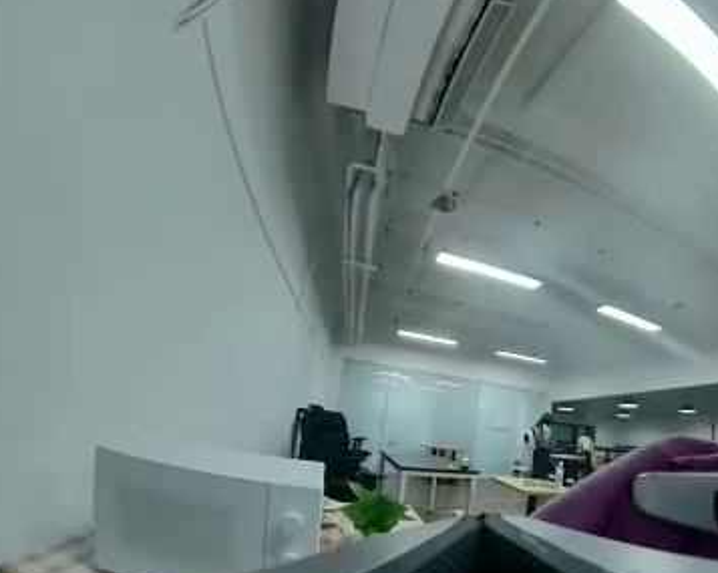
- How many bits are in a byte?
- Eight bits
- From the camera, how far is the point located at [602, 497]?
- roughly 10 cm
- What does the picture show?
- A tilted view of a large room with a white microwave by a wall, a green plant, desks, a black chair, something purple at the right, and long ceiling lights.
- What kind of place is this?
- It looks like an open office or workspace with white walls and a glass partition.
